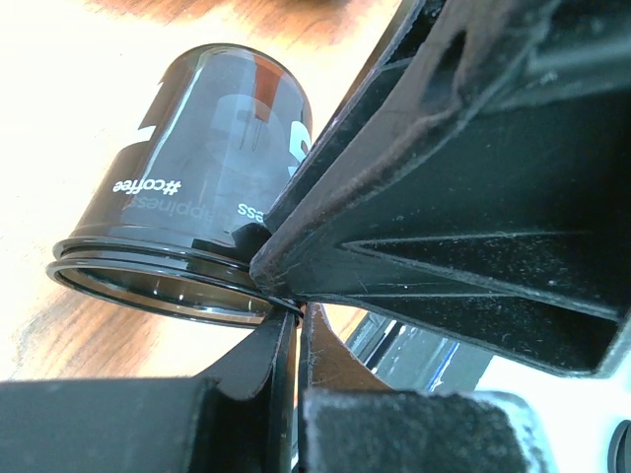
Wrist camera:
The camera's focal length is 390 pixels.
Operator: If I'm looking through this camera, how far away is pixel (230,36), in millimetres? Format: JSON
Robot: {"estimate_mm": 243}
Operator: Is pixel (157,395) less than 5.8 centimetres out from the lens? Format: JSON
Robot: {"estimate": true}
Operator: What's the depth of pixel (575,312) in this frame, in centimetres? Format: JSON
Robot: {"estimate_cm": 7.4}
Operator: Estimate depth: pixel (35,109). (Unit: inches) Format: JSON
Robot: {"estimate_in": 7.6}
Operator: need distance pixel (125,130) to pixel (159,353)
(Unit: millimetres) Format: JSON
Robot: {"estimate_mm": 129}
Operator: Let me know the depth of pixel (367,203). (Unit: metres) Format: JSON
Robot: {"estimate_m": 0.064}
